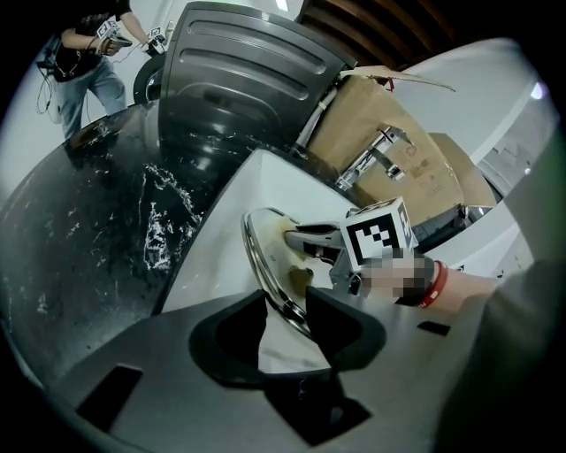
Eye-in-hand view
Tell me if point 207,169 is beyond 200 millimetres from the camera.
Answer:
No.
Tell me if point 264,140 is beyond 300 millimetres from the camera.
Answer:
No.
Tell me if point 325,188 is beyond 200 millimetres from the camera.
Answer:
Yes.
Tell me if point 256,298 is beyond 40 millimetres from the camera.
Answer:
Yes.
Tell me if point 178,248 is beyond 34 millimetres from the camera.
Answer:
Yes.
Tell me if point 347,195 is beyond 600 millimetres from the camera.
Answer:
No.
